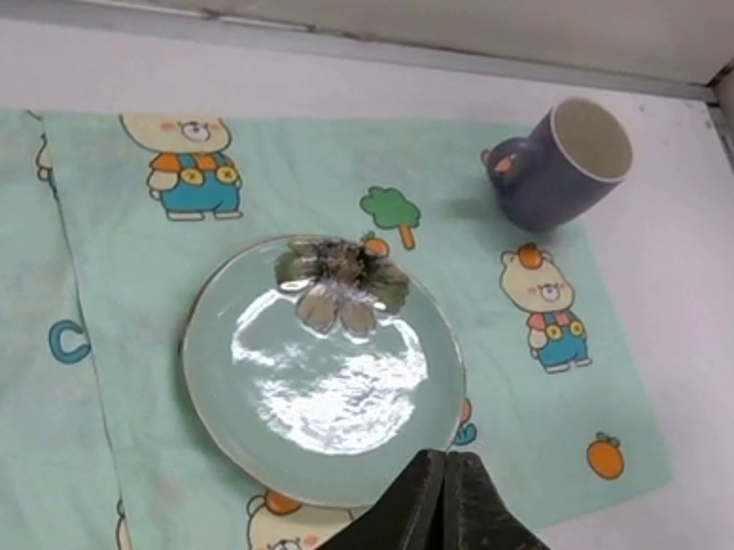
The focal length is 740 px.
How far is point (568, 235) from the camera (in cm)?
68.5
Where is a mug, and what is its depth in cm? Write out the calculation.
Position in the image: (553, 172)
Edges: (500, 204), (620, 126)
Size in pixels = sqrt((620 - 500)**2 + (204 - 126)**2) = 143 px
Physical size ~ 11.9 cm
Depth = focal length * physical size / size in pixels = 740 * 11.9 / 143 = 61.6 cm
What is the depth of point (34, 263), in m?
0.451
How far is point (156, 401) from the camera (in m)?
0.458
